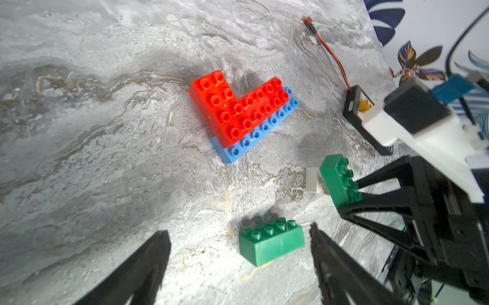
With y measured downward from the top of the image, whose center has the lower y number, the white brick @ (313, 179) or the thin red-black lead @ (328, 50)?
the thin red-black lead

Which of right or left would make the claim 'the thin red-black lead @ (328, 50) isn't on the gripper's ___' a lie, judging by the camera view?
right

